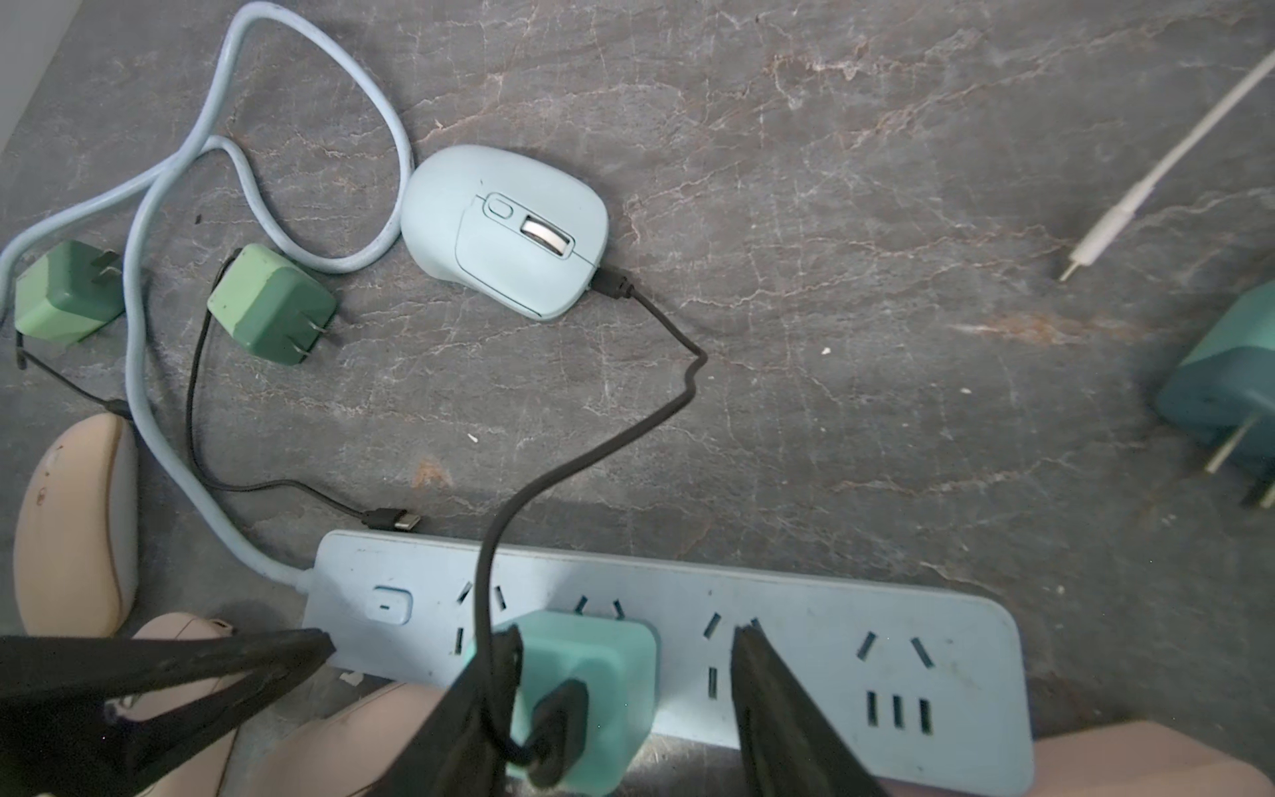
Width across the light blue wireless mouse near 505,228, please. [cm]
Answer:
It measures about 5.6 centimeters.
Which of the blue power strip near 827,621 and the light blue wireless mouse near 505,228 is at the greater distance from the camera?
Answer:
The light blue wireless mouse is further.
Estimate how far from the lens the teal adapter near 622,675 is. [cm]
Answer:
Maybe 9.7 centimeters.
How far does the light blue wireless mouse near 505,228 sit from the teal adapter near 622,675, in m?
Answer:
Around 0.152 meters, point to point.
